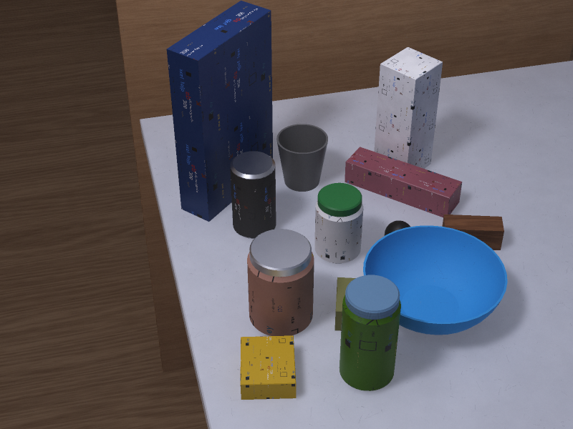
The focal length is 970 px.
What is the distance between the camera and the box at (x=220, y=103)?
1.40 m.

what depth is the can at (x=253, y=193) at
1.40 m.

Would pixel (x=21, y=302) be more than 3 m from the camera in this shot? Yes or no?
No.

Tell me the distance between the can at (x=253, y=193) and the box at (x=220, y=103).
0.14 m.

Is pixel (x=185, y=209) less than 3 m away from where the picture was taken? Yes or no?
Yes.

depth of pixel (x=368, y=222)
1.49 m.

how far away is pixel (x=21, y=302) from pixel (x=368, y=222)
1.28 m.

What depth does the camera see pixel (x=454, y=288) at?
1.37 m.

